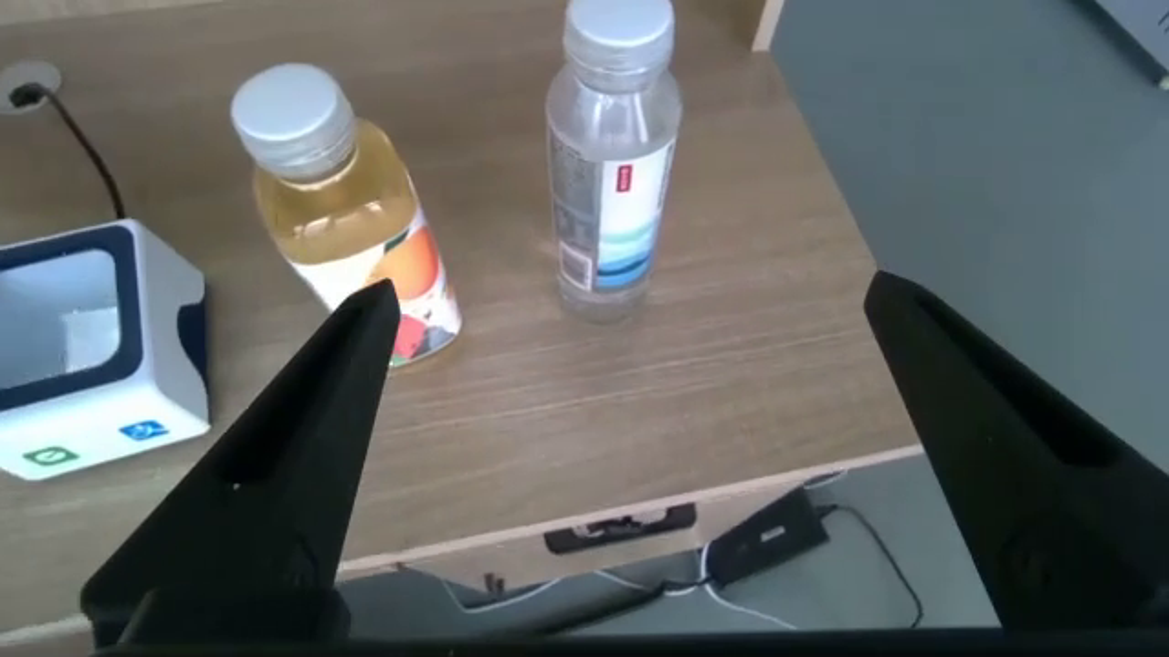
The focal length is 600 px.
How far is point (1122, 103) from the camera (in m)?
1.507
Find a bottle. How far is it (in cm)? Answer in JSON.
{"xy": [342, 216], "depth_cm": 24.1}
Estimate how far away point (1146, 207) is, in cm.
138.1
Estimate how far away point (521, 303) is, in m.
0.390
